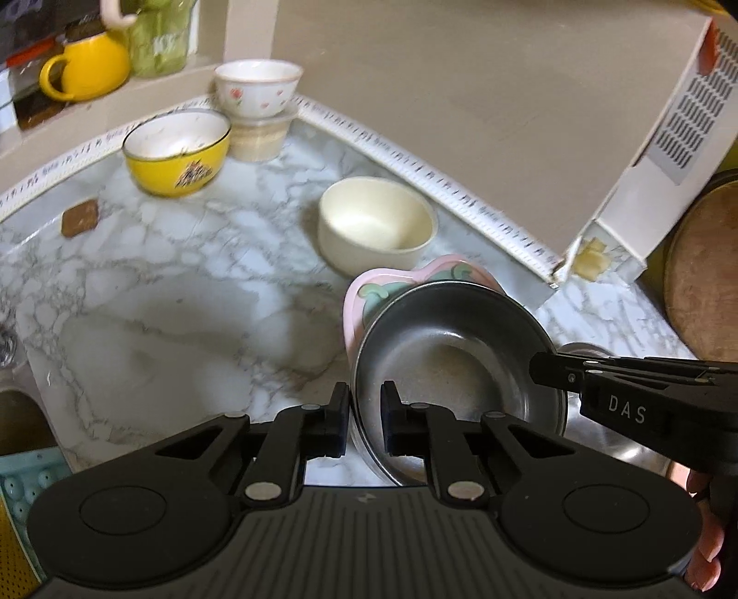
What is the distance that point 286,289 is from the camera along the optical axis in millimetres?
314

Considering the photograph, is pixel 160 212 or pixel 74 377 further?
pixel 160 212

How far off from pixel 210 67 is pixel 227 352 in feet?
1.25

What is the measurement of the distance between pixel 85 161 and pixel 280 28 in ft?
1.04

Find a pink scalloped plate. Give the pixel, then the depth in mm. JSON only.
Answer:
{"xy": [370, 285], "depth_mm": 176}

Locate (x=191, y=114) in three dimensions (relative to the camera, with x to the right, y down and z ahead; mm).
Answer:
(-221, -245, 350)

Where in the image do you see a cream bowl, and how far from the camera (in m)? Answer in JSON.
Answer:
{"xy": [375, 226], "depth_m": 0.382}

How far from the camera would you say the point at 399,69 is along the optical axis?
0.31 metres

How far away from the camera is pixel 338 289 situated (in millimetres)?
328

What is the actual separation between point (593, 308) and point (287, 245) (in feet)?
1.35

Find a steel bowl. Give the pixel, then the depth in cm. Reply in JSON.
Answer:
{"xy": [451, 355], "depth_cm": 18.0}

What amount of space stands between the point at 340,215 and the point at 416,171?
10.6 centimetres

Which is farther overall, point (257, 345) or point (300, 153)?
point (300, 153)

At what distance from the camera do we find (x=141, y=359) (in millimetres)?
241

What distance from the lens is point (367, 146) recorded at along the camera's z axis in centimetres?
39.3

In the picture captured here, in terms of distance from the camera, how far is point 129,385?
226 millimetres

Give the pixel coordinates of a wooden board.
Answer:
[705, 276]

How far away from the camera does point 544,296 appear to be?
0.34 metres

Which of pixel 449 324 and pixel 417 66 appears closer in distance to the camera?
pixel 449 324

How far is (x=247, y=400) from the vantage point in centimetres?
24.7

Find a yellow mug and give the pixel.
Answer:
[88,67]

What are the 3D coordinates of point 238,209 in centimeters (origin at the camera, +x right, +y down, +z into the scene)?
(-14.3, -11.0, 36.2)

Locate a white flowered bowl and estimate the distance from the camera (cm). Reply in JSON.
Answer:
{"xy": [258, 87], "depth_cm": 31.8}
